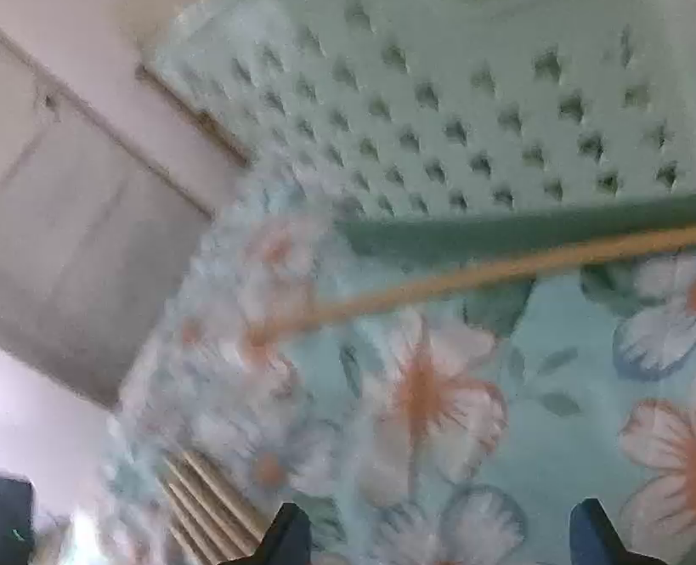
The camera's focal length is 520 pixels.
- Is distance camera to pixel (451,432) smaller than 12 in?
1: No 2: Yes
- 2: Yes
- Determine the distance from pixel (603,310) to pixel (261,364).
1: 5.5 in 2: 3.0 in
- 1: 5.5 in
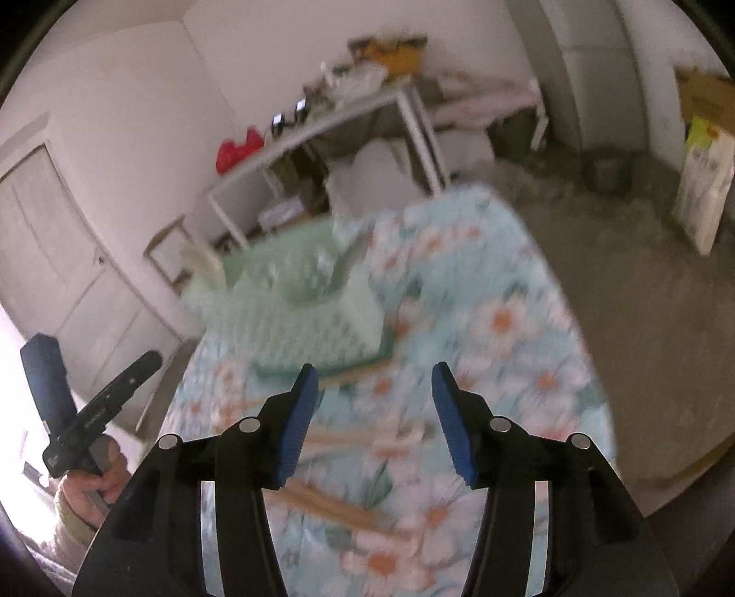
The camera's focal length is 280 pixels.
- Is distance camera to pixel (492,329) smaller than 20 in?
1: Yes 2: No
- 1: Yes
- Determine the distance from pixel (302,243) to pixel (467,151).
1: 45.8 in 2: 65.8 in 3: 94.5 in 4: 31.9 in
- 2: 65.8 in
